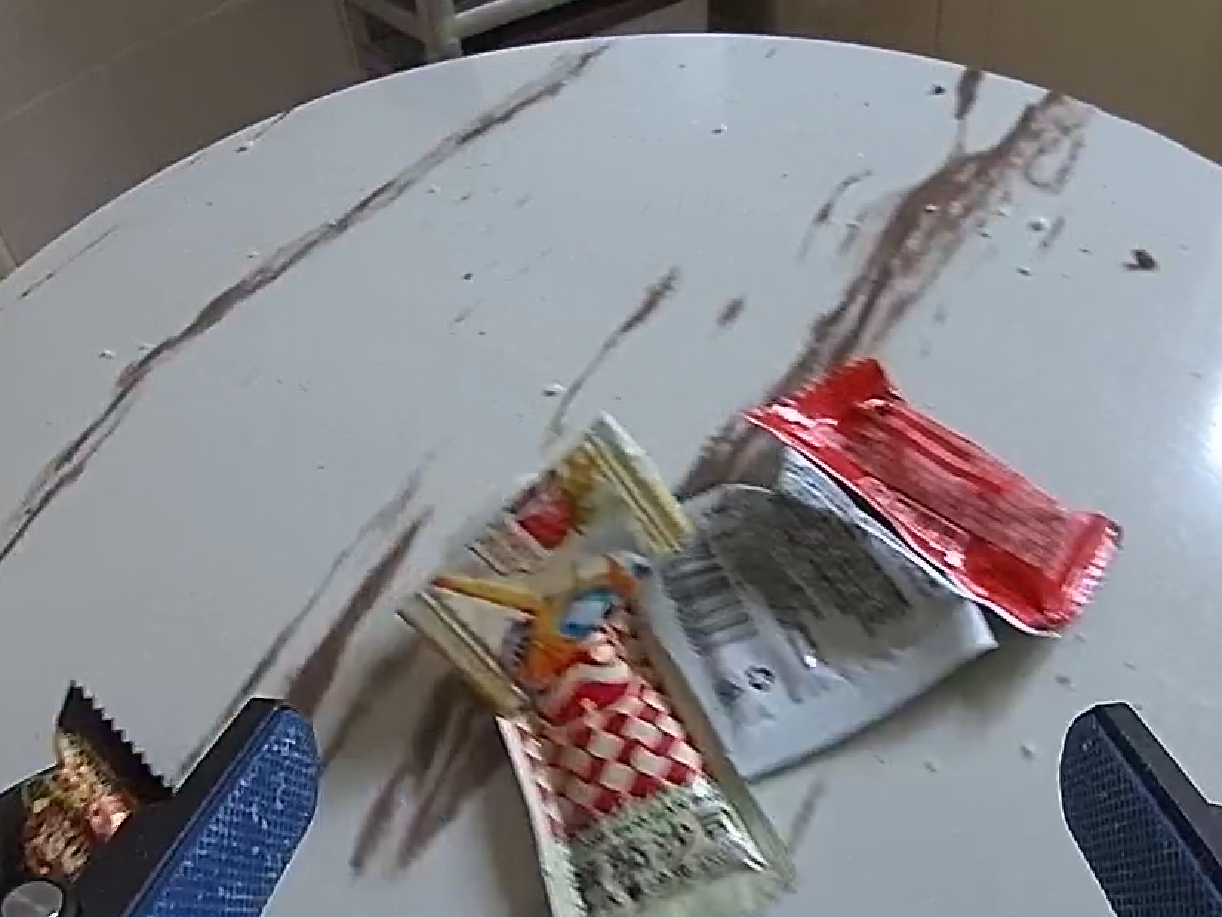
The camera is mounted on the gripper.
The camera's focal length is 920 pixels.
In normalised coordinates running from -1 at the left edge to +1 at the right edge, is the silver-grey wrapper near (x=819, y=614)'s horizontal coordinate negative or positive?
positive

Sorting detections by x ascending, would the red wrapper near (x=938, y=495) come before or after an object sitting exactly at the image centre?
after

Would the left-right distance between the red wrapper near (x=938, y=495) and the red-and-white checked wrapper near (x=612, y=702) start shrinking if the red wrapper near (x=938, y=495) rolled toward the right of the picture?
no

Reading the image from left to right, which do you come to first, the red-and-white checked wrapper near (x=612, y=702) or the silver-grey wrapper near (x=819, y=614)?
the red-and-white checked wrapper

